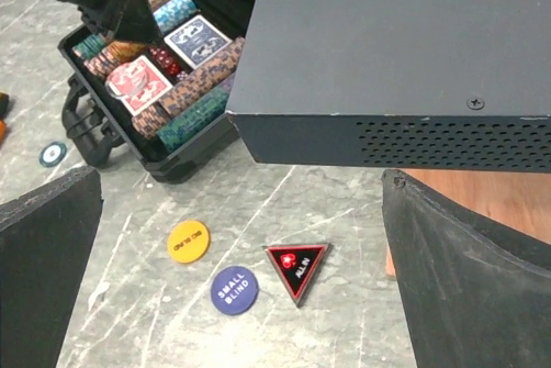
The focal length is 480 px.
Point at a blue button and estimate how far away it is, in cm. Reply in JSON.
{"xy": [234, 290], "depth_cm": 47.5}
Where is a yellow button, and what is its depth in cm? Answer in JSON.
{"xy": [187, 243], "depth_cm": 51.9}
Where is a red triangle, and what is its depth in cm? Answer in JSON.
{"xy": [296, 265], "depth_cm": 47.1}
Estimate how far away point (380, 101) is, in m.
0.188
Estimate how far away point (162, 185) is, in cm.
57.6
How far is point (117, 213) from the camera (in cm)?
57.0
